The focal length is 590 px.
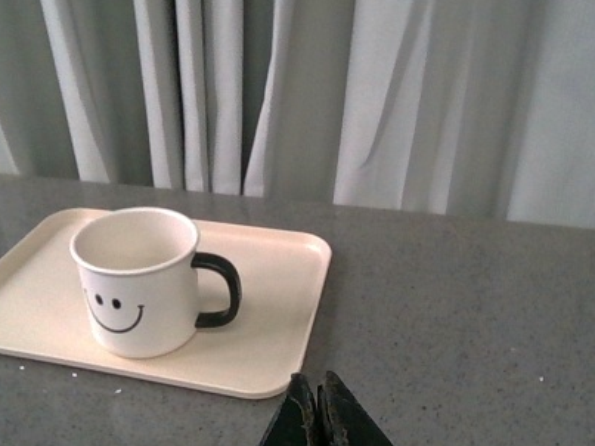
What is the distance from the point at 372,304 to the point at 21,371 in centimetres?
29.2

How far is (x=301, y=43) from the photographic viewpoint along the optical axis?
0.62 m

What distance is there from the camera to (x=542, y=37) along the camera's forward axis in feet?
1.84

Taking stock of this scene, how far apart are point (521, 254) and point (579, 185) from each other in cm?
9.5

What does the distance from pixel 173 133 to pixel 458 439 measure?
1.508ft

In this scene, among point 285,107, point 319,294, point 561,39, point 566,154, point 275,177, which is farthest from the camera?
point 275,177

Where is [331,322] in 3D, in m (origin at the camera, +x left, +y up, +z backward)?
(-0.028, -0.084, -0.494)

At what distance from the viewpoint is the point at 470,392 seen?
1.397 feet

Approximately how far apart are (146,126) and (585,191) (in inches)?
19.36

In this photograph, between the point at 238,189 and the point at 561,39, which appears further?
the point at 238,189

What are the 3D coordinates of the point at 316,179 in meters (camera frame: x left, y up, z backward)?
(-0.022, 0.051, -0.700)

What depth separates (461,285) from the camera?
54.6 cm

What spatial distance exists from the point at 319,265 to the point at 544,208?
0.26 meters

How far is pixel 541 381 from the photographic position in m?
0.44

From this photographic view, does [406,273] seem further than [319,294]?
Yes

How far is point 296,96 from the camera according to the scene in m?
0.65

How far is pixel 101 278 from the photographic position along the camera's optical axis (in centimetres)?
39.8

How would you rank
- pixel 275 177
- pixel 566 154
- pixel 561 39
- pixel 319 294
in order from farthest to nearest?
pixel 275 177
pixel 566 154
pixel 561 39
pixel 319 294

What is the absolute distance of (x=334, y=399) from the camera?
8.8cm

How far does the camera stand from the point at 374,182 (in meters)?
0.66

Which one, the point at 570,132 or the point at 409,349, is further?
the point at 570,132

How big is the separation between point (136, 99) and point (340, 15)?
0.26 meters

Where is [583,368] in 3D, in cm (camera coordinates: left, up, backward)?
(-21.8, -11.1, -45.0)
